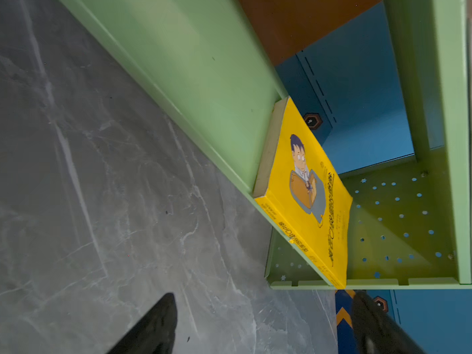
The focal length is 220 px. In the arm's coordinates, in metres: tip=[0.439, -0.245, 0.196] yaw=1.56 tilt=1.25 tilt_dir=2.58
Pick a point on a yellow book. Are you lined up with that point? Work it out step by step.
Yellow book: at (301, 195)
Spot straight below the gripper: (74, 305)
Offset right in the image: about 0.130 m
Offset up in the image: about 0.100 m
Image right, in the arm's axes = (cos(yaw), sin(yaw)) = (cos(1.56), sin(1.56)) = (0.011, 1.000)
Image up, in the arm's axes = (-sin(yaw), cos(yaw)) = (-1.000, 0.011)
Move = offset right * image right + offset up * image up = 0.130 * (0.011, 1.000) + 0.100 * (-1.000, 0.011) = (-0.099, 0.131) m
Target = tip + move = (0.439, -0.245) + (-0.099, 0.131) = (0.340, -0.114) m
Length of the move = sqrt((-0.099)^2 + 0.131^2) = 0.164 m
Lined up (within 0.02 m)? 0.164 >= 0.02, so no
